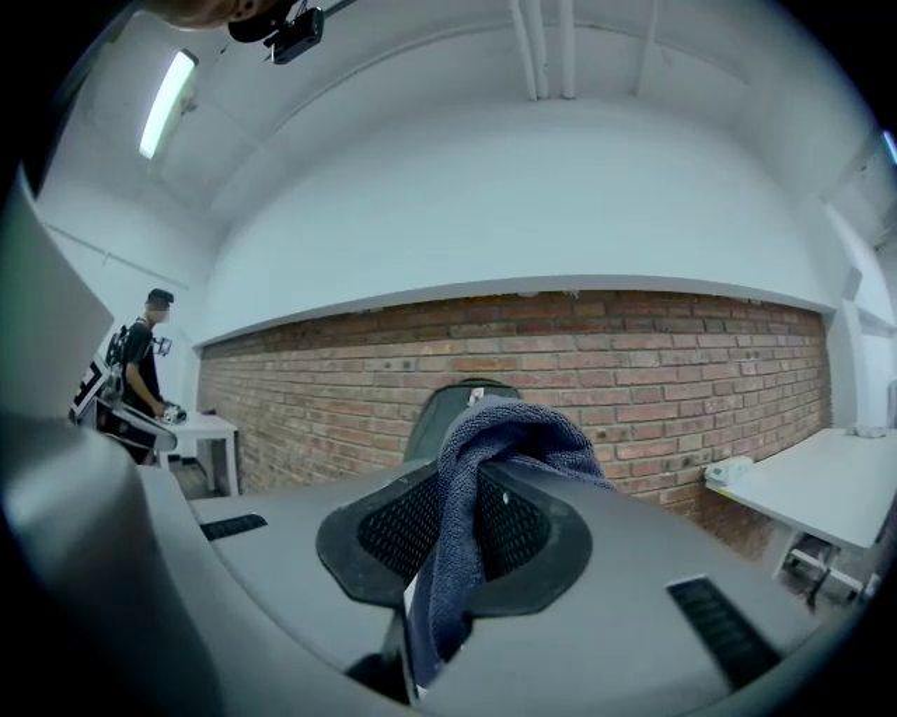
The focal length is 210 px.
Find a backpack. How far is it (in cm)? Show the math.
Position in the image: (446, 402)
Edges: (407, 444), (496, 381)
Size in pixels = sqrt((496 - 407)**2 + (444 - 381)**2) = 109 px
Real size ~ 31.2 cm
Distance = focal length * real size / size in pixels = 210 * 31.2 / 109 = 60.1 cm
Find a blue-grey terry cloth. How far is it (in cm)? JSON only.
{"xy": [502, 429], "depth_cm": 9.9}
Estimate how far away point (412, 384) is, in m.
0.756
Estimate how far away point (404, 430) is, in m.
0.732
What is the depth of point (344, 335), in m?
0.891
